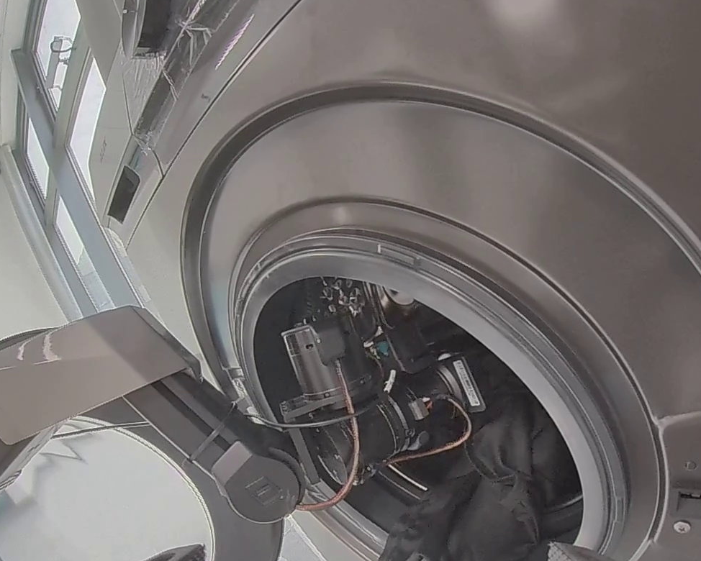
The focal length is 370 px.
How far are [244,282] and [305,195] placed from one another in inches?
4.02

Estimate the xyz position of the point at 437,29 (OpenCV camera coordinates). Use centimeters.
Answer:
(2.6, -8.3, 11.2)

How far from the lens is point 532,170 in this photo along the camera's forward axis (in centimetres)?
11.4

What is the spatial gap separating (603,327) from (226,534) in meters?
0.418

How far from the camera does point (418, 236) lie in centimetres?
16.1

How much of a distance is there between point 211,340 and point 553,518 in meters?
0.360

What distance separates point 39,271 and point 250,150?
3.860 metres

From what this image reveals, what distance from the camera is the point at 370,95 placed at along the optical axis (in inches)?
5.50

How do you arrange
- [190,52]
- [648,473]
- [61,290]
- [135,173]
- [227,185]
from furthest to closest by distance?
[61,290], [135,173], [227,185], [190,52], [648,473]

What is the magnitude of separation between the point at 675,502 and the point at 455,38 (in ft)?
0.683

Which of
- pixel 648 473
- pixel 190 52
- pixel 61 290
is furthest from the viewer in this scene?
pixel 61 290

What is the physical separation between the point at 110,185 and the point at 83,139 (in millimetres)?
2327

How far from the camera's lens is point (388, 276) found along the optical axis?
0.175 meters

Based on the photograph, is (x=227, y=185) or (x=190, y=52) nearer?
(x=190, y=52)

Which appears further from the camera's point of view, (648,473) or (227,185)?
(227,185)

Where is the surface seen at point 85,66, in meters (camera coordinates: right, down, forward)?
(-1.326, -1.139, 1.596)

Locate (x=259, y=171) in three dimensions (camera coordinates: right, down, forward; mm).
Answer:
(-49, -60, 203)

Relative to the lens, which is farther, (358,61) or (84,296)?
(84,296)

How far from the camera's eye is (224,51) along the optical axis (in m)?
0.171

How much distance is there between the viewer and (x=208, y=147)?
217 millimetres

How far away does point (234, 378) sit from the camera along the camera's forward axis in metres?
0.377

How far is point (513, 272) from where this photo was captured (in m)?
0.138

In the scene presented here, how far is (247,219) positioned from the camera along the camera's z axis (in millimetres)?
233
